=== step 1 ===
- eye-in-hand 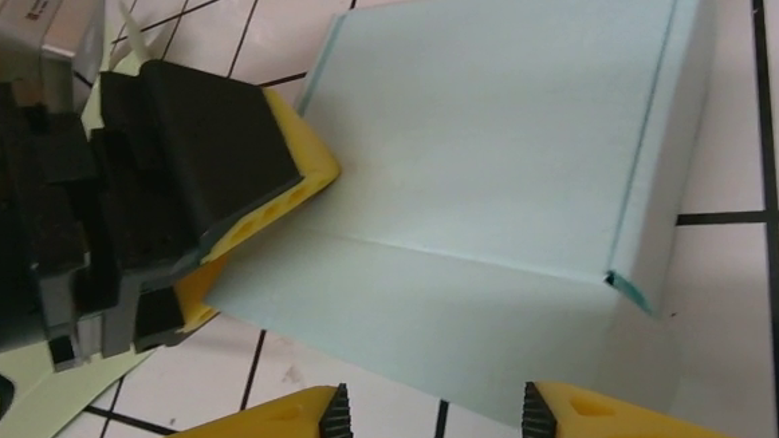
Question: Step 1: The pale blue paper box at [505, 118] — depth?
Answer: About 16.7 centimetres

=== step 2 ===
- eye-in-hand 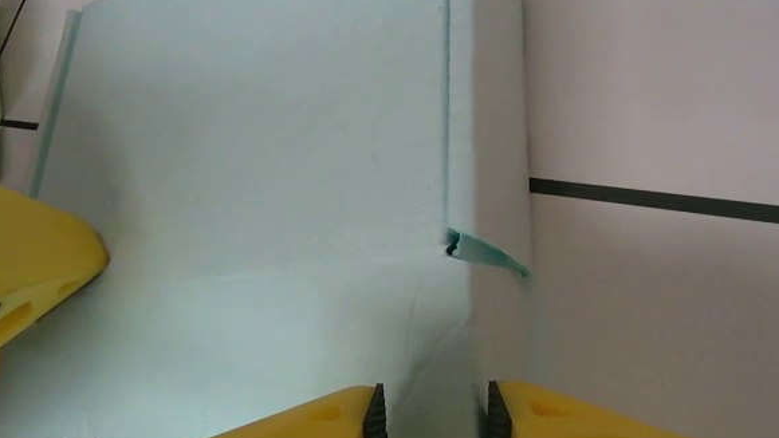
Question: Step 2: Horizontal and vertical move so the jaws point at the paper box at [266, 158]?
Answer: 4.0 centimetres left / 2.9 centimetres up

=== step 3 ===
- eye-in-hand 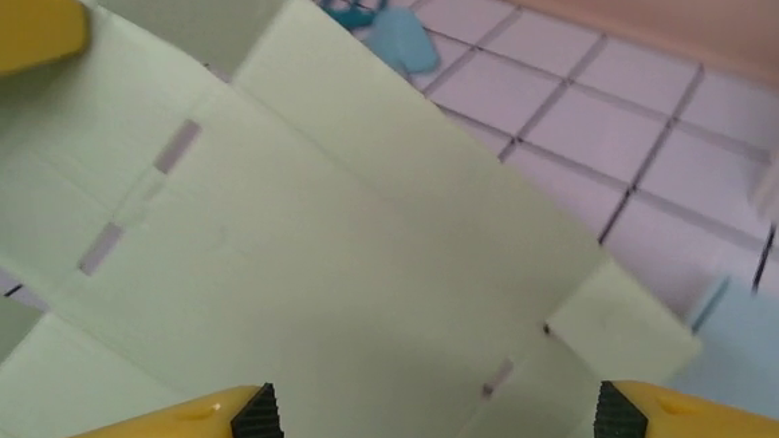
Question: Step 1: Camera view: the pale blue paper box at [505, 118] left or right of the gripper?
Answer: Right

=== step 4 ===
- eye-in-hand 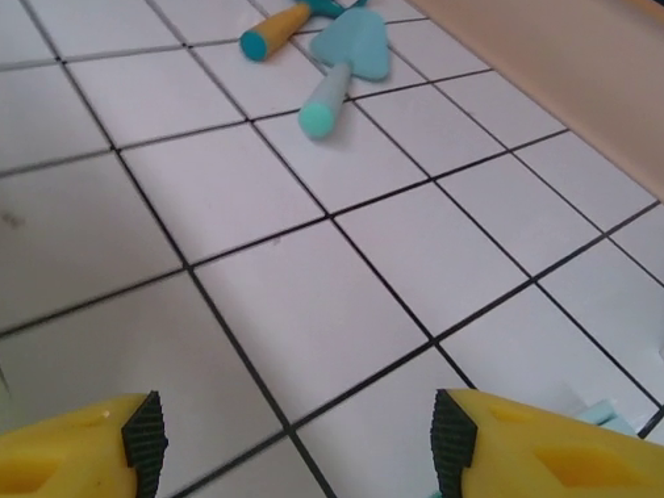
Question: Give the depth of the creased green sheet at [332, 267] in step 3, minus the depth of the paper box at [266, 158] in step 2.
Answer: 4.6 centimetres

